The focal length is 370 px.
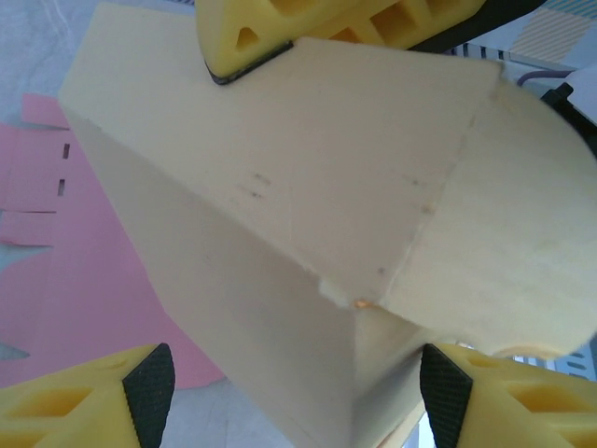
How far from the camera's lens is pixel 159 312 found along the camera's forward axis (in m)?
0.33

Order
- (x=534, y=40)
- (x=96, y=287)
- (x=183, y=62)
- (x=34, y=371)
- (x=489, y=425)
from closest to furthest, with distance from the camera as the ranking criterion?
1. (x=489, y=425)
2. (x=183, y=62)
3. (x=34, y=371)
4. (x=96, y=287)
5. (x=534, y=40)

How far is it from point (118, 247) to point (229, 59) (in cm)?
32.9

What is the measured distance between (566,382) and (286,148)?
2.70 inches

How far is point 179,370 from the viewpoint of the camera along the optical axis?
31.2cm

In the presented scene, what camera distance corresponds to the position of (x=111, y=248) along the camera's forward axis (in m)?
0.36

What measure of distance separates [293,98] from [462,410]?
71mm

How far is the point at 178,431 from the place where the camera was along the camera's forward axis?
0.951ft

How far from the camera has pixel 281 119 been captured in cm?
7.2

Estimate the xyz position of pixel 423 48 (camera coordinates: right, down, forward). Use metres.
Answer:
(0.029, -0.040, 0.082)

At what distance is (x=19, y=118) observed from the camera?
42.2cm

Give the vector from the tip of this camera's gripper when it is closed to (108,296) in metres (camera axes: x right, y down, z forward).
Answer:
(-0.171, 0.030, 0.243)

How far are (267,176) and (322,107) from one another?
17 mm

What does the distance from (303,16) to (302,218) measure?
0.130 feet

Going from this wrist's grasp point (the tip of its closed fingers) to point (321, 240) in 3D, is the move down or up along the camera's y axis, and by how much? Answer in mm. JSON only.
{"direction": "up", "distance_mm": 33}

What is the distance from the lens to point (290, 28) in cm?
7.3

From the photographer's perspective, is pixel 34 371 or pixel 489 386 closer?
pixel 489 386

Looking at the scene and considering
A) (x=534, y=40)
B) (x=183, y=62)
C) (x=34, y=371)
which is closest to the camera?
(x=183, y=62)

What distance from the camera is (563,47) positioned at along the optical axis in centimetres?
57.2

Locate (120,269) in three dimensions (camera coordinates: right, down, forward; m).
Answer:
(-0.165, 0.042, 0.349)

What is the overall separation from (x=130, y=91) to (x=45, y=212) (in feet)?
1.10

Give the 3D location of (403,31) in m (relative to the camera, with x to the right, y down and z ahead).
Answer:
(0.024, -0.042, 0.078)

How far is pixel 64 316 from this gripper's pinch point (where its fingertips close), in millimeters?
310

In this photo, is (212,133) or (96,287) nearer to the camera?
(212,133)

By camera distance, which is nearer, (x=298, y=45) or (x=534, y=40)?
(x=298, y=45)

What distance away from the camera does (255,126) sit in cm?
7.6

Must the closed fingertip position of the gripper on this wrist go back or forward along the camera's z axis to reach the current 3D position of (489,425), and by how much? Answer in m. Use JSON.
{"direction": "back", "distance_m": 0.030}
